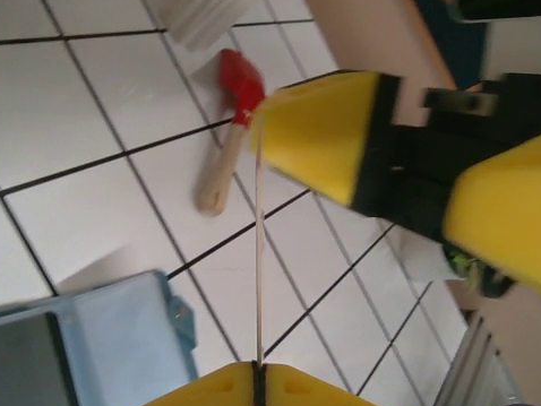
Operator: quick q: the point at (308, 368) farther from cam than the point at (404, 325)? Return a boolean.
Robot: false
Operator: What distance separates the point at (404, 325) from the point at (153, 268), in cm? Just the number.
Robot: 34.6
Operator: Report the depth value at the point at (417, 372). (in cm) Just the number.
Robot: 52.9
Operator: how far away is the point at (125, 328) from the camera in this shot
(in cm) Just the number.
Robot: 28.5
